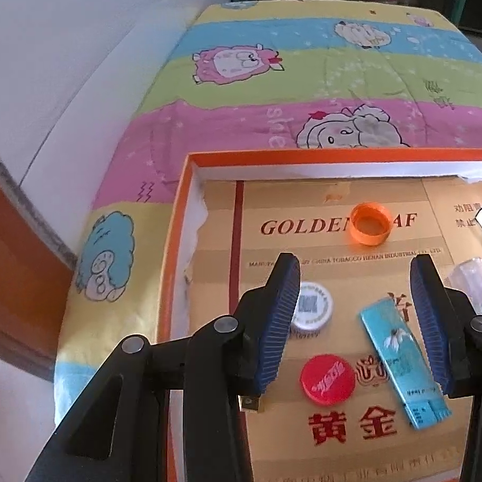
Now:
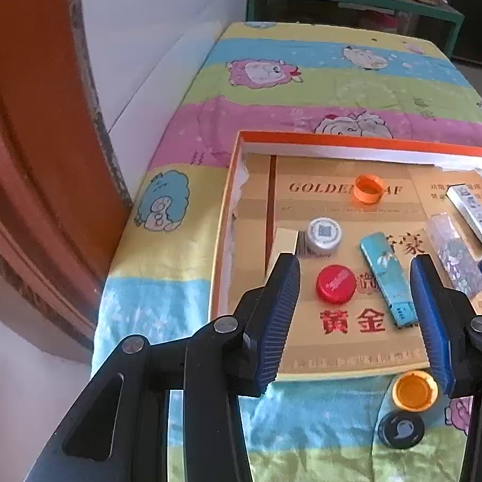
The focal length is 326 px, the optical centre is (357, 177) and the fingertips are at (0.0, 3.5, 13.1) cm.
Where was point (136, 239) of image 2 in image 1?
[78, 312]
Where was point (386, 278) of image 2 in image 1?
[398, 368]
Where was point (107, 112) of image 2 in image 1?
[12, 159]
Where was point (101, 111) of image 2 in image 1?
[1, 160]
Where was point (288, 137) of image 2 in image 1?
[255, 156]
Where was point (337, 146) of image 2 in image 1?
[325, 164]
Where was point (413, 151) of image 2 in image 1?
[430, 162]
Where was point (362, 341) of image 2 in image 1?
[366, 450]
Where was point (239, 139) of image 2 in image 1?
[189, 165]
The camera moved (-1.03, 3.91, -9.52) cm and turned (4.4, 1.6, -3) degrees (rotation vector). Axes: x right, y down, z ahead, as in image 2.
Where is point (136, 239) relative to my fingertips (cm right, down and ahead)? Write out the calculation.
Same point in image 1: (78, 312)
Lens distortion: too large to triangulate
Depth by eye ~ 22.8 cm
Right of the camera ~ -18.9 cm
Down from the camera ~ 5.3 cm
Offset = (right, down, depth) - fingertips = (-18.9, 5.3, 22.8) - (0.0, 3.5, 13.1) = (-18.9, 1.8, 9.7) cm
Would closing now pinch that exact spot? no
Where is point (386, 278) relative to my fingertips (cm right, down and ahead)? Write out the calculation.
Same point in image 1: (398, 368)
Lens distortion: too large to triangulate
Depth by eye ~ 24.2 cm
Right of the camera ~ 2.2 cm
Down from the camera ~ 7.7 cm
Offset = (right, down, depth) - fingertips = (2.2, 7.7, 24.2) - (0.0, 3.5, 13.1) = (2.2, 4.2, 11.1) cm
Would closing now pinch that exact spot? no
